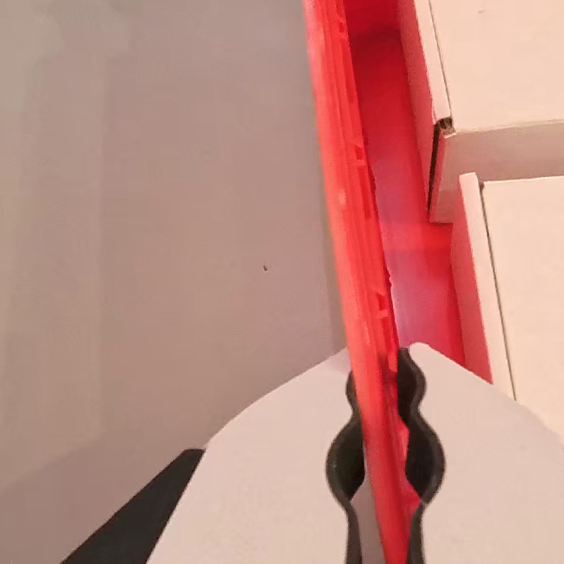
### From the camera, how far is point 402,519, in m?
About 0.111 m.

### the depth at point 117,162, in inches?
I'd estimate 11.4 in.

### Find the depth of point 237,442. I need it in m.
It's about 0.095 m away.

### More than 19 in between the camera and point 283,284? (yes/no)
No.

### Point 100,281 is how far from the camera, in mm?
260 mm from the camera.

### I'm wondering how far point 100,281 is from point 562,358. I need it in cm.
About 18.8 cm.

